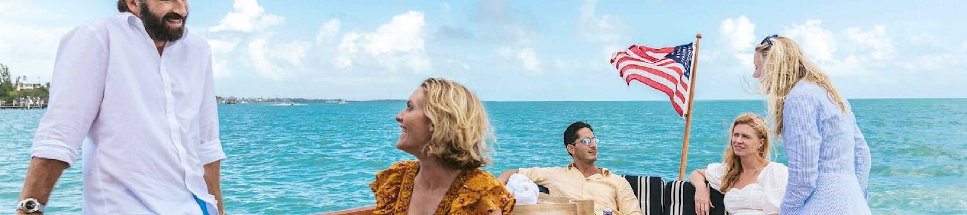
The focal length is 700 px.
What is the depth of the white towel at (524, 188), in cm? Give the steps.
Endpoints: (506, 188), (539, 188)
Actual span ~ 11.0 cm
Span in the image = 539 - 506 = 33 px
Distance = focal length * actual span / span in the image = 700 * 11.0 / 33 = 233.3 cm
